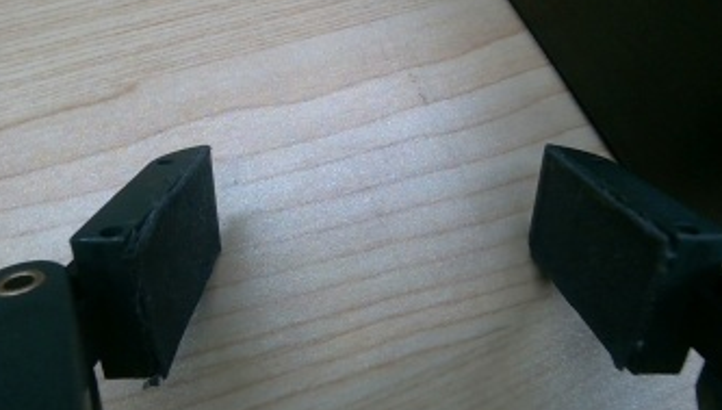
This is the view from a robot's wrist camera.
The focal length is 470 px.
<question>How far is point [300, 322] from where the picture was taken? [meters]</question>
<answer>0.097 meters.</answer>
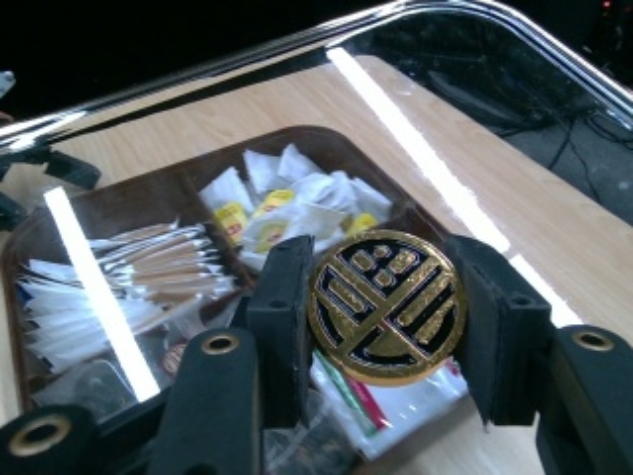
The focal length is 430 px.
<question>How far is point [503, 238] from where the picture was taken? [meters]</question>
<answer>0.362 meters.</answer>
